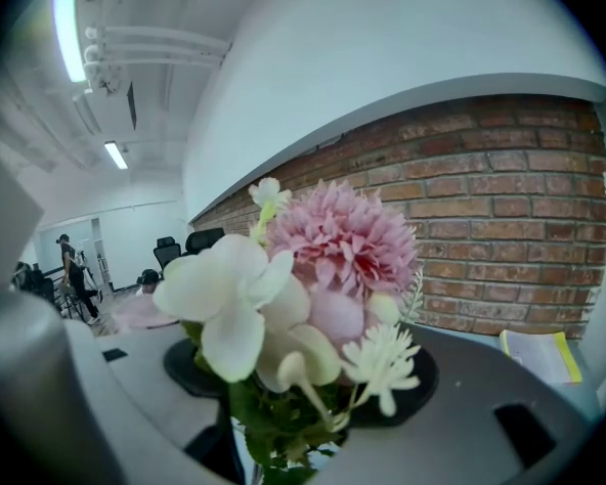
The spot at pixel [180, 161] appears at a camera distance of 3.074 metres.
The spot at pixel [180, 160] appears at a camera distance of 3.042 metres.
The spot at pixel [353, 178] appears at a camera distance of 0.513 metres.
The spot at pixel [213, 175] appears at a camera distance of 1.221 metres.
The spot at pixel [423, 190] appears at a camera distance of 0.367 metres.
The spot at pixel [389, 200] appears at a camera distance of 0.444 metres.
